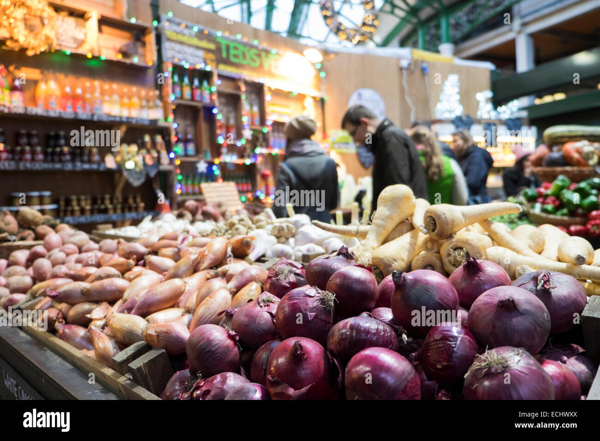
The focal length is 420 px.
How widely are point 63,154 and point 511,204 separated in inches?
159

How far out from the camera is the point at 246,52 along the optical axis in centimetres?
600

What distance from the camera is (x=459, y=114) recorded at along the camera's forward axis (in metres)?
8.96

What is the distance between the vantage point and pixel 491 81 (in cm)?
1049

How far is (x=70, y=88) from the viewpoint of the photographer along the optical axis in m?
4.38

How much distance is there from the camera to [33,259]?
97.6 inches

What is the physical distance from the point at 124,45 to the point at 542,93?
441 inches

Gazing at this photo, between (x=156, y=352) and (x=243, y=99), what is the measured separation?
17.2 feet

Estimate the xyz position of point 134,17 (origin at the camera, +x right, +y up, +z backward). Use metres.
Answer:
(-1.91, 2.35, -4.81)

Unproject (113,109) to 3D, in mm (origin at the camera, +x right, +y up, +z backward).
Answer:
(-1954, 1162, -4352)

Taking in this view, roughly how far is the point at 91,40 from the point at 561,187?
15.2 feet

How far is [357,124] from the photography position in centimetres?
306

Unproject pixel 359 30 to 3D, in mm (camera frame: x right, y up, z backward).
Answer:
(1058, 3388, -7418)

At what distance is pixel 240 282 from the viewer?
1.39 metres

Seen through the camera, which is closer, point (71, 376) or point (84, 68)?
point (71, 376)

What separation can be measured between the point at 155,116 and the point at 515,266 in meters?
4.41

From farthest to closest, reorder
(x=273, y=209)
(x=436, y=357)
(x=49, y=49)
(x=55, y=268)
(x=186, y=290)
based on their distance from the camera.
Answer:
1. (x=49, y=49)
2. (x=273, y=209)
3. (x=55, y=268)
4. (x=186, y=290)
5. (x=436, y=357)

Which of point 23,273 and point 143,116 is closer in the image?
point 23,273

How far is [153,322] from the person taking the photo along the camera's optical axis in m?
1.29

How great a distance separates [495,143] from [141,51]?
7.96 meters

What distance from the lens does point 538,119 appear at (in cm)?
960
